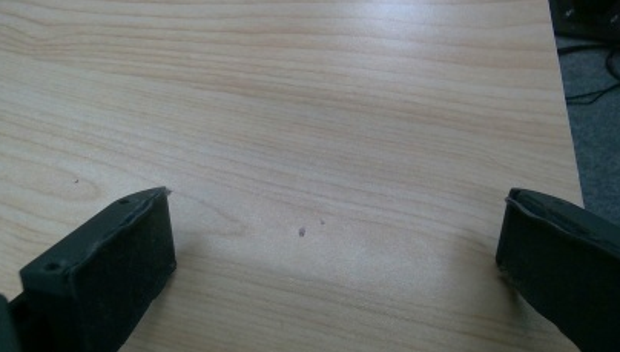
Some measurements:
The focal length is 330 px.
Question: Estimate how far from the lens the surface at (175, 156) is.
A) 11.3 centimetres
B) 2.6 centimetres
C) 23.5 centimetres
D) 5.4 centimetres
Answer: A

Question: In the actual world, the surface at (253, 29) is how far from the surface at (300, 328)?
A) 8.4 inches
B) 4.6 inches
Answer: B

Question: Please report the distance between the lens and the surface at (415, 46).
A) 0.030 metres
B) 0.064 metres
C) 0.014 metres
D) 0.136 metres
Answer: D

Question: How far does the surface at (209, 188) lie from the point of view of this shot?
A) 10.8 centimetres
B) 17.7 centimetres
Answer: A

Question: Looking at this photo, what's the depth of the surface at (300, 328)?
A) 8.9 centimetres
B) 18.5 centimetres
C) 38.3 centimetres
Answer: A

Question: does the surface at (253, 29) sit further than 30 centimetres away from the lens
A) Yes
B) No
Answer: B

